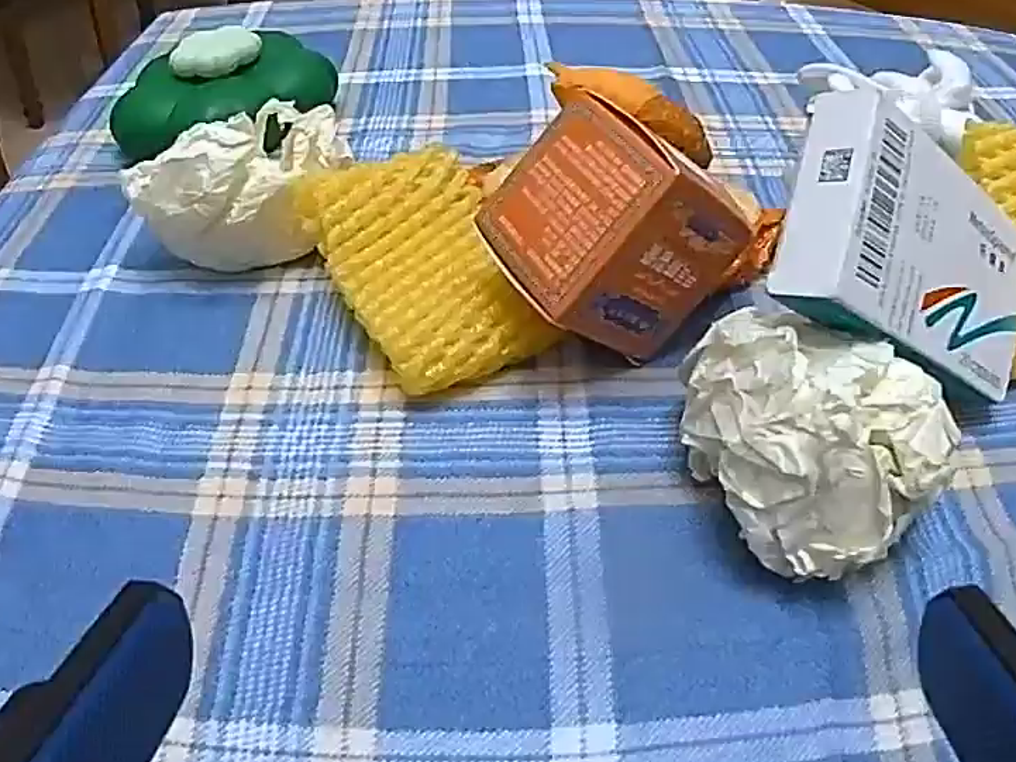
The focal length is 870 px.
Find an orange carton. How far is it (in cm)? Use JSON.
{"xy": [608, 226], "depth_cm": 20.1}
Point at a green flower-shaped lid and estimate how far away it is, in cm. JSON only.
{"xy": [161, 104], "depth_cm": 30.4}
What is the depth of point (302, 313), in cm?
25.0
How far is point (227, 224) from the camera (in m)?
0.241
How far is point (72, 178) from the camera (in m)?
0.308
